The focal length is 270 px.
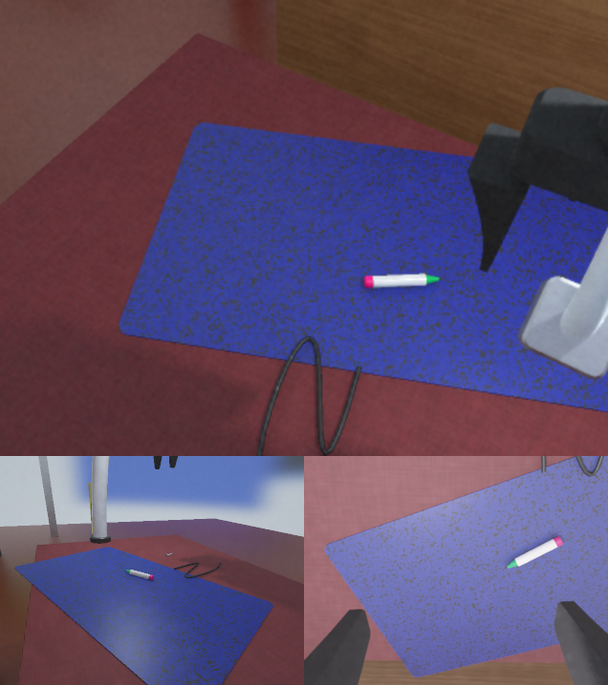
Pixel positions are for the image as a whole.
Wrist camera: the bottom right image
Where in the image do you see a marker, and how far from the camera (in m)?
(536, 552), 0.404 m

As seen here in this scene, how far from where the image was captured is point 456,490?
36.6 cm

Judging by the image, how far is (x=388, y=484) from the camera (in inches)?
14.22

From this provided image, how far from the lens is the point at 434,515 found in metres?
0.383

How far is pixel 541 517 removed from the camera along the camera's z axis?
38.7 cm

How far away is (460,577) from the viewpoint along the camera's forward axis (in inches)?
17.45

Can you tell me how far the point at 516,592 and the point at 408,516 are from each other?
0.217 meters

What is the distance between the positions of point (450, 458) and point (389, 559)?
0.175 m

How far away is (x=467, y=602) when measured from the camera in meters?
0.472

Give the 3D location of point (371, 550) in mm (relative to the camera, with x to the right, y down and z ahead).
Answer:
(-127, -31, 413)

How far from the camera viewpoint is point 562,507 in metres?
0.379

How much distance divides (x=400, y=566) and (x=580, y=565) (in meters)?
0.282

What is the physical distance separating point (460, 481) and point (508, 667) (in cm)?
66.3

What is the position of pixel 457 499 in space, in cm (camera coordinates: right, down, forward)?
(0.2, -9.6, 37.1)

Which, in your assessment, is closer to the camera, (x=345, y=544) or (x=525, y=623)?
(x=345, y=544)

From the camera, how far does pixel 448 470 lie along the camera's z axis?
351 millimetres

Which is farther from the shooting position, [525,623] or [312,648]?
[312,648]
